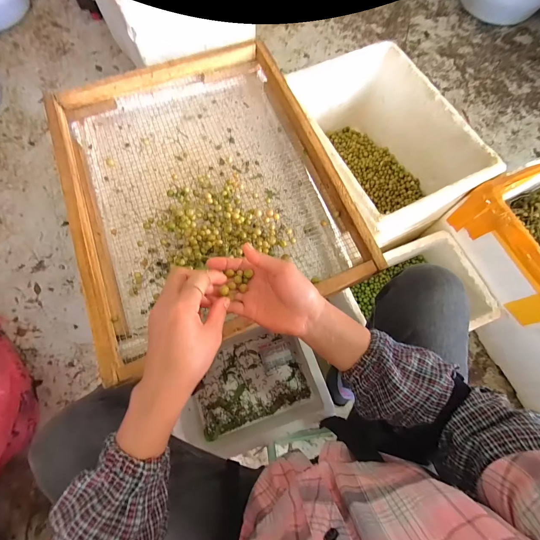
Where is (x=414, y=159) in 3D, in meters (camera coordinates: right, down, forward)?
(0.447, -0.342, 0.891)

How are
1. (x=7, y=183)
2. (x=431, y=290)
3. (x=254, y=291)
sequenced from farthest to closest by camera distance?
(x=7, y=183)
(x=431, y=290)
(x=254, y=291)

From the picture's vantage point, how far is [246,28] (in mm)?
1117

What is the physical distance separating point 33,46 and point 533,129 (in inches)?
79.29

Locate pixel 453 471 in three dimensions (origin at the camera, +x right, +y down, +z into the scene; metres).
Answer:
(0.176, 0.194, 0.271)

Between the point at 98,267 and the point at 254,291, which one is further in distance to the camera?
the point at 98,267

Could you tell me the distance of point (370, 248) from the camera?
1.607 feet

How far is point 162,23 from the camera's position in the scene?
951mm

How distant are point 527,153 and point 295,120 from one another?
1038mm

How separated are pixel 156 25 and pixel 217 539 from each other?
1320 mm

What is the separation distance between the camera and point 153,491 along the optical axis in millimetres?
249

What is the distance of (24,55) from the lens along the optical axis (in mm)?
1153

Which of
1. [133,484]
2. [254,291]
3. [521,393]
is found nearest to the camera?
[133,484]

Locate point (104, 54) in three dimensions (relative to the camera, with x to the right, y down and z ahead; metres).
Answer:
(-0.678, -0.882, 1.171)

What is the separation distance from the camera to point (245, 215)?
534 mm

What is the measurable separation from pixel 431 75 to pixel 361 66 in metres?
0.61

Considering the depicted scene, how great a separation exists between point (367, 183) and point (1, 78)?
1.45 metres

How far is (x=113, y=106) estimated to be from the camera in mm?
607

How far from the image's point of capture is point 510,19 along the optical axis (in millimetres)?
1242

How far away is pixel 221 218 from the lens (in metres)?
0.53

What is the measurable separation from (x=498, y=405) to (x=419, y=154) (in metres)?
0.79

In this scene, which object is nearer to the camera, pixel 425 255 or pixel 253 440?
pixel 253 440

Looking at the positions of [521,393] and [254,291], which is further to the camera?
[521,393]
